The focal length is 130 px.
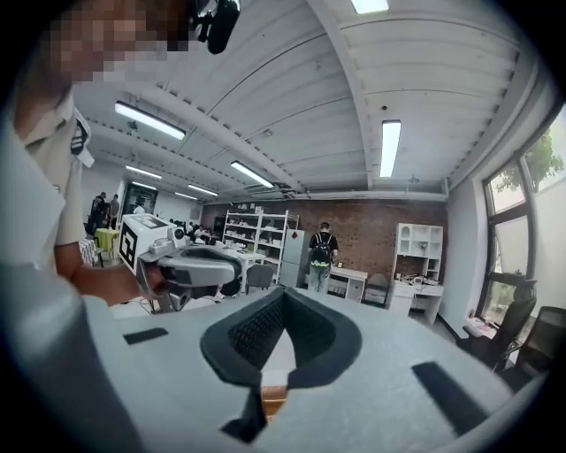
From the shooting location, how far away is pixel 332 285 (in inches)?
117.09

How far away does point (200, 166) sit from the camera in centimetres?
331.6

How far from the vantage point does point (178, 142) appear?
6.999ft

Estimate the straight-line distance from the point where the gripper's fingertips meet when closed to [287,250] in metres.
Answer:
3.323

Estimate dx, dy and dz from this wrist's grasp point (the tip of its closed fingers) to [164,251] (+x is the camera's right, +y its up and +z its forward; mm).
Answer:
(-152, 16, 33)

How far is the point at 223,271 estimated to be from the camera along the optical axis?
5.79 inches

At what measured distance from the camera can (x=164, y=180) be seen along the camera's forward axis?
429.7 centimetres

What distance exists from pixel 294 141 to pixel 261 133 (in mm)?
568

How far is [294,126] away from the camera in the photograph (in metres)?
1.687

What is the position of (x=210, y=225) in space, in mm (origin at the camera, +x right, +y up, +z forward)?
(-3369, -71, 5618)

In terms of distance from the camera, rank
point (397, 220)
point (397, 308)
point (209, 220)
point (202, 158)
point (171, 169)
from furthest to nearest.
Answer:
point (209, 220)
point (171, 169)
point (202, 158)
point (397, 220)
point (397, 308)

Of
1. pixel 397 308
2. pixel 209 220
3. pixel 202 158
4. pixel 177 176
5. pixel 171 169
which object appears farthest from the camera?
pixel 209 220

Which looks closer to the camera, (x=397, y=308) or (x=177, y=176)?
(x=397, y=308)

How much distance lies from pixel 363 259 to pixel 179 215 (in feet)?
21.578

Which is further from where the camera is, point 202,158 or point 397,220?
point 202,158

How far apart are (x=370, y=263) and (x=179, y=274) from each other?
3414mm

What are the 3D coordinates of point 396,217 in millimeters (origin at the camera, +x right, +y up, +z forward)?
(2553, 145, 2521)

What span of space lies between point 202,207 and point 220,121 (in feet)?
15.733

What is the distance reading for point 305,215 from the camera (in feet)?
12.869

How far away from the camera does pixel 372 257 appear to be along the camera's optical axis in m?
2.690

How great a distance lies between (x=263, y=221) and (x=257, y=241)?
873 millimetres

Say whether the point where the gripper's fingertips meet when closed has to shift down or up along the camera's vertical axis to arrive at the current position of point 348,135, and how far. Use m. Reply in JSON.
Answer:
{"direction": "up", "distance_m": 1.349}

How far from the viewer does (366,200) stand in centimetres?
298.1

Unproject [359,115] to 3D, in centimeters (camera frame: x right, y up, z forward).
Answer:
(82.0, 118.1, 110.9)

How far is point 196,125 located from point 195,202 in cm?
455.3

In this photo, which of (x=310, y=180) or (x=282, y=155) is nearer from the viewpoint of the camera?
(x=282, y=155)

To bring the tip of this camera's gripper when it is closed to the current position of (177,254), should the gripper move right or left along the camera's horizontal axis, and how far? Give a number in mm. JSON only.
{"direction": "left", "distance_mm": 138}
